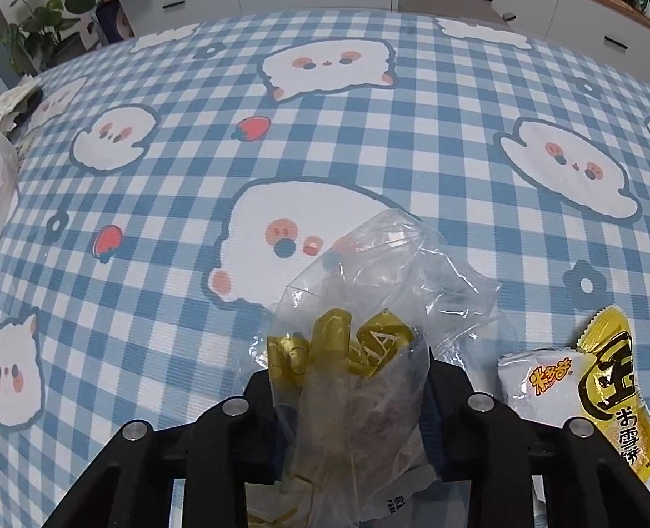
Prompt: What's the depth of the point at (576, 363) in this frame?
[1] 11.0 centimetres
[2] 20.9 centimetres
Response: 1

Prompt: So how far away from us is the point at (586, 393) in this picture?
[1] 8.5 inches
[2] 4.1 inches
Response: 2

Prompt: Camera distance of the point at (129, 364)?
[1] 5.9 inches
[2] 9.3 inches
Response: 1

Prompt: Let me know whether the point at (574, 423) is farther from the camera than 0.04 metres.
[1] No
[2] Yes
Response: 2

